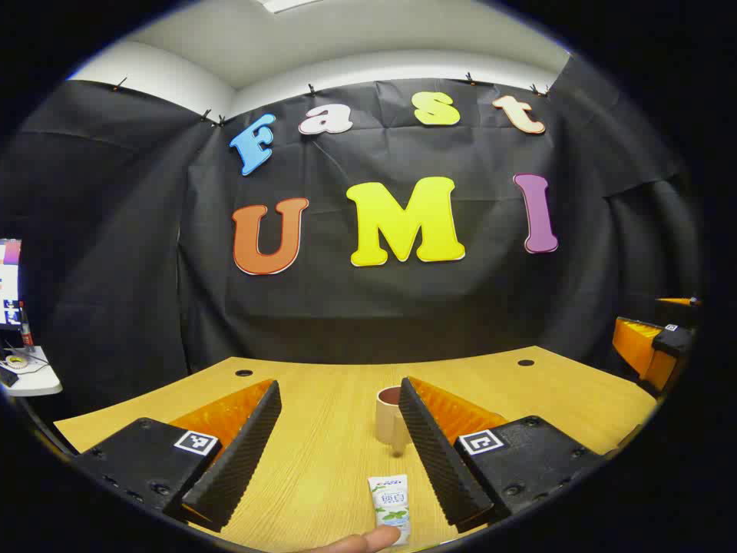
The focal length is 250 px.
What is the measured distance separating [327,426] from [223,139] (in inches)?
47.71

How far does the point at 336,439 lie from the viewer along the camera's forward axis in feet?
0.988

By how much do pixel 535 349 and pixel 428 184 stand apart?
2.288ft

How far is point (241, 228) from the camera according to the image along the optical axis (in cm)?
74.0

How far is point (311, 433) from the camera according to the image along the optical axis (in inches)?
12.39

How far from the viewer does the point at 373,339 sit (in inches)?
27.17

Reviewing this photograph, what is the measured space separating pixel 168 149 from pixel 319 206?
2.403 feet

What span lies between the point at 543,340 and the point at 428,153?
82.5 cm

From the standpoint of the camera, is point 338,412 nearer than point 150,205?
Yes

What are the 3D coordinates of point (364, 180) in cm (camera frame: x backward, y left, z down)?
(-73.3, 0.8, -34.7)

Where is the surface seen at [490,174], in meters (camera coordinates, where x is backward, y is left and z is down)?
(-0.704, -0.429, -0.395)

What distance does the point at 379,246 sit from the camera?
0.711 meters

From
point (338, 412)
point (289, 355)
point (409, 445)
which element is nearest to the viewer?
point (409, 445)

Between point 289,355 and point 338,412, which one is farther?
point 289,355

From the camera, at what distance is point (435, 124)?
0.728 meters

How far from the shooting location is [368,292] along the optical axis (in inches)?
27.51

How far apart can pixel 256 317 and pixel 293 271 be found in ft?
0.679

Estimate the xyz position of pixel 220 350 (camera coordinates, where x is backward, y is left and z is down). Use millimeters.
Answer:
(-698, 503, 290)

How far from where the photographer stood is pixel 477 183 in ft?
2.302

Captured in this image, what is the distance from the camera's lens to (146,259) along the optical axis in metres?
0.574

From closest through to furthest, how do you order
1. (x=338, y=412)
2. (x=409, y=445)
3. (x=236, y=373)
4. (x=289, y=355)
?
1. (x=409, y=445)
2. (x=338, y=412)
3. (x=236, y=373)
4. (x=289, y=355)

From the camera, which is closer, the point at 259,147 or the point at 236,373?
the point at 236,373

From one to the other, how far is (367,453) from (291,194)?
820mm
